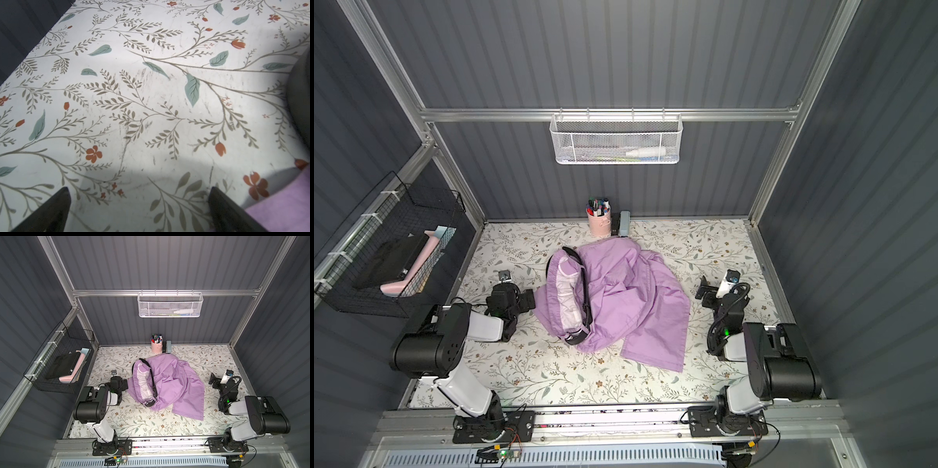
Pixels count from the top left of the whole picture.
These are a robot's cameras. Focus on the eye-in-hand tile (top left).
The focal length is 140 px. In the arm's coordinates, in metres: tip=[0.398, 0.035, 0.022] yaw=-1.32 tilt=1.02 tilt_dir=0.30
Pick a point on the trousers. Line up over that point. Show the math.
Trousers: pixel (283, 206)
Where the gripper would land: (140, 195)
Error right in the image: about 0.095 m
Error up in the image: about -0.008 m
Image right, in the arm's axes = (cos(yaw), sin(yaw)) = (cos(-1.32), sin(-1.32)) = (0.248, -0.969)
Image up, in the arm's axes = (-sin(yaw), cos(yaw)) = (0.969, 0.248)
Move = error right * image right + error up * image up = 0.095 * (0.248, -0.969) + (-0.008) * (0.969, 0.248) = (0.016, -0.094) m
Target = tip + move = (0.398, 0.035) + (0.016, -0.094) = (0.414, -0.059) m
Length of the move = sqrt(0.016^2 + (-0.094)^2) = 0.095 m
Lined up before moving (within 0.02 m)? 0.095 >= 0.02, so no
